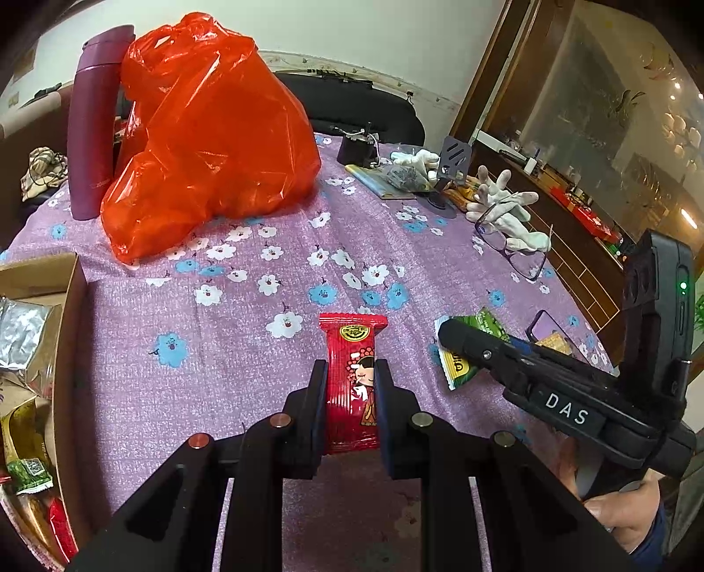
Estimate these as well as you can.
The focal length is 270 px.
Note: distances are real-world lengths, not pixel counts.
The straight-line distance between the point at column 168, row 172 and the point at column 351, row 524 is two hundred eighty-four millimetres.
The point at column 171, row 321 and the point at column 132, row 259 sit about eighty-two millimetres from each other.
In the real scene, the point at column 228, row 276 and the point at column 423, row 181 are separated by three hundred fifty-two millimetres, point to point.
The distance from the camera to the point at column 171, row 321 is one hundred sixty-three millimetres.
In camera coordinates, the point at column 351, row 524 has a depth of one hundred thirteen millimetres.
